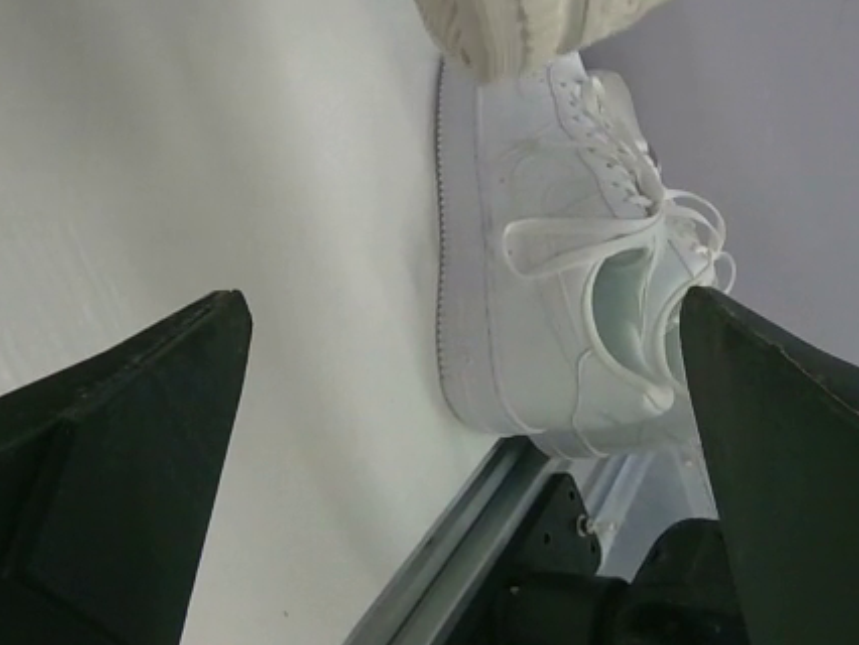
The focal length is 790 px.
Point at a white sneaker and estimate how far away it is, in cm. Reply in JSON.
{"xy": [573, 256], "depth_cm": 39.6}
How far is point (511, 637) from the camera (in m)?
0.401
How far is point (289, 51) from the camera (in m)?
0.379
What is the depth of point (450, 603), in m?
0.392
